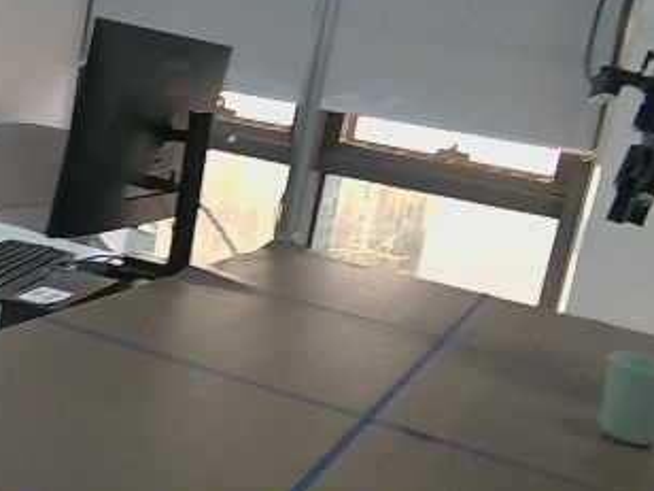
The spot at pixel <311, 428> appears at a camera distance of 94.5 centimeters.
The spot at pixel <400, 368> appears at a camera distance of 119.7 centimeters.
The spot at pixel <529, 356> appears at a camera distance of 137.8 centimeters.
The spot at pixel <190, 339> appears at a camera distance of 114.3 centimeters.
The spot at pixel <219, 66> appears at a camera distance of 171.4 centimeters.
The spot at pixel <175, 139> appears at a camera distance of 161.8 centimeters.
